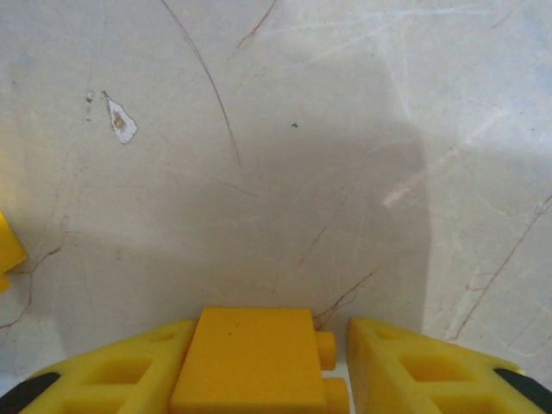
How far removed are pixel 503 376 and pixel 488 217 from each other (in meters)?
0.04

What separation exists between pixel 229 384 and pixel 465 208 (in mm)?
67

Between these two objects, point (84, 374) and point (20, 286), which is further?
point (20, 286)

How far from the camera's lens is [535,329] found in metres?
0.09

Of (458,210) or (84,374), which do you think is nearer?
(84,374)

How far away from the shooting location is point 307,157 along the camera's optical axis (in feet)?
0.26

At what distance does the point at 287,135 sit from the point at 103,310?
68 millimetres

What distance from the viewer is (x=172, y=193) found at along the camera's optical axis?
0.08 meters

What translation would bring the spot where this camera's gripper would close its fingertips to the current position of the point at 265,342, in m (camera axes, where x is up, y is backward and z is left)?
(0.005, 0.017, 0.002)

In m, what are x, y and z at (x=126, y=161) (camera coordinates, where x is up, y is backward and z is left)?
(0.011, -0.081, 0.035)

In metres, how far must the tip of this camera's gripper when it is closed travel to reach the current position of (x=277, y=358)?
0.02

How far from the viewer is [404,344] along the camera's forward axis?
0.07 metres

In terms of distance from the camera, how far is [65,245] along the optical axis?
0.284ft

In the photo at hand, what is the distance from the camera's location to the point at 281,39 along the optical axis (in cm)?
7.3

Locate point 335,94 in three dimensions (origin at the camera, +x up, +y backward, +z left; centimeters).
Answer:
(2.6, -7.6, -1.4)

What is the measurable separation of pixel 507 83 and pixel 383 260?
49 millimetres

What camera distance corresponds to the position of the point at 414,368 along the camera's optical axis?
0.07 metres

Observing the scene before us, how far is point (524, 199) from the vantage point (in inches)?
3.22

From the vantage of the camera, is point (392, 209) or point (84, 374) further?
point (392, 209)

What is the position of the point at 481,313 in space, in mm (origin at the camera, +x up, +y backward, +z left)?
(-28, -90, -57)

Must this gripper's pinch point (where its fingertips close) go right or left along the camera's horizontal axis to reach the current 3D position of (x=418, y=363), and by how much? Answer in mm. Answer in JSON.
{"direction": "right", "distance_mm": 30}

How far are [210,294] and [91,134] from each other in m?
0.05

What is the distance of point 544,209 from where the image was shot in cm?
8.2
